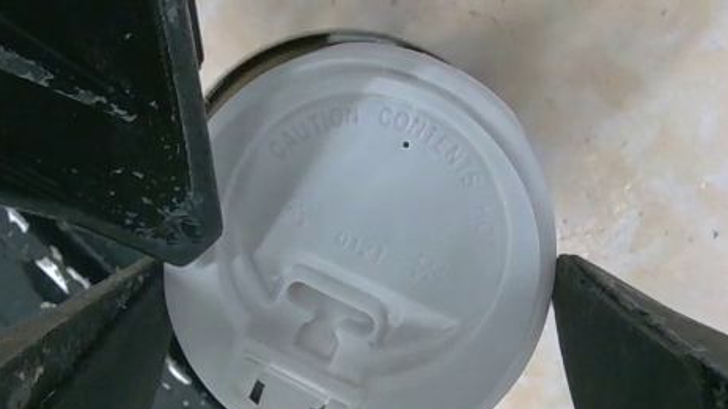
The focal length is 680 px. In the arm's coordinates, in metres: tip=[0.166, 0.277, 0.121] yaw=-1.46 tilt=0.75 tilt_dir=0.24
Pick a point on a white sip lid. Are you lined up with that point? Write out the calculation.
White sip lid: pixel (359, 302)
Spot straight below the gripper: (362, 274)
Gap right in the image ≈ 0.001 m
Gap up in the image ≈ -0.002 m
Image right, in the arm's axes = (cos(yaw), sin(yaw)) = (cos(-1.46), sin(-1.46)) = (0.111, -0.994)
Image up, in the arm's axes = (-sin(yaw), cos(yaw)) = (0.994, 0.111)
Move = gap right × image right + gap up × image up = 0.001 × (0.111, -0.994) + (-0.002) × (0.994, 0.111) = (-0.002, -0.001) m
Target = tip + move = (0.166, 0.277) + (-0.002, -0.001) = (0.164, 0.276) m
Distance to move = √((-0.002)² + (-0.001)²) = 0.002 m
Lined up (within 0.02 m)? 0.002 < 0.02, so yes
